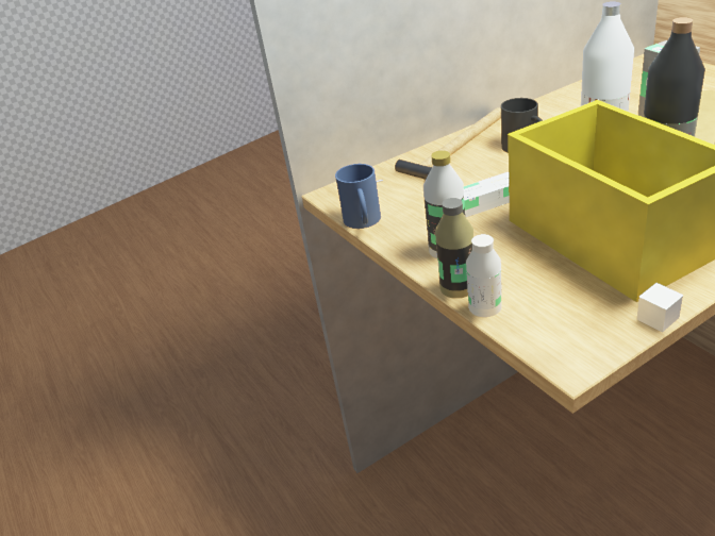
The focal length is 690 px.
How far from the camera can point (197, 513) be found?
6.200 feet

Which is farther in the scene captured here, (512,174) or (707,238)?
(512,174)

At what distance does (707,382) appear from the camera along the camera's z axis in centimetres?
198.8

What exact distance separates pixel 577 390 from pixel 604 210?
278 mm

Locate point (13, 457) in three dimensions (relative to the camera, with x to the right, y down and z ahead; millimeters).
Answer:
(-1036, 573, 2158)

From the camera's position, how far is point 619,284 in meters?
1.028

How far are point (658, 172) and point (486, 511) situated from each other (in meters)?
1.019

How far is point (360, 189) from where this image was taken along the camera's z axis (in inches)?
48.29

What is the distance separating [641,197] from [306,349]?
158.8 centimetres

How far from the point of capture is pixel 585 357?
932 mm

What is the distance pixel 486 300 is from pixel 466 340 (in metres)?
0.932

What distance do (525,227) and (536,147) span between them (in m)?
0.164

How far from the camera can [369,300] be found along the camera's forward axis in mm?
1650

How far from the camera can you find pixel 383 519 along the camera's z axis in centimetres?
178.4

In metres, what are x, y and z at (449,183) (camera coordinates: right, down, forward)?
(0.146, -0.134, 1.091)

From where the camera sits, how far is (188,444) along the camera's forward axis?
2097mm

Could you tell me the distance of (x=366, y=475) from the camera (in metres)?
1.903

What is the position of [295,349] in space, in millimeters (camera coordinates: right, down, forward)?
(-211, 277, 2376)

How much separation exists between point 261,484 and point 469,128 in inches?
44.22
